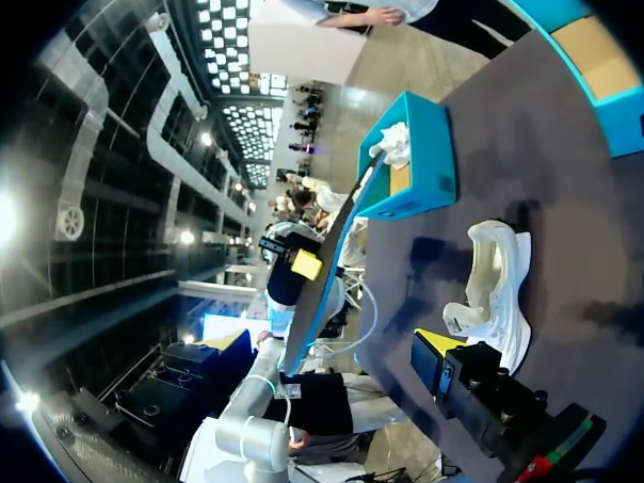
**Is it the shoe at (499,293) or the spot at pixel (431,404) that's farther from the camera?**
spot at pixel (431,404)

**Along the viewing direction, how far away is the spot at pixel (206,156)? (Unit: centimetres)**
668.4

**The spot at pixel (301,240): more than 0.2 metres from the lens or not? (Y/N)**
Y.

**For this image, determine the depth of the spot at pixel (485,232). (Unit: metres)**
0.281

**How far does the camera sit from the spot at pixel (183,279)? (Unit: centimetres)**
615.2

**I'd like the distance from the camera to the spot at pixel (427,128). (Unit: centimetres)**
47.1

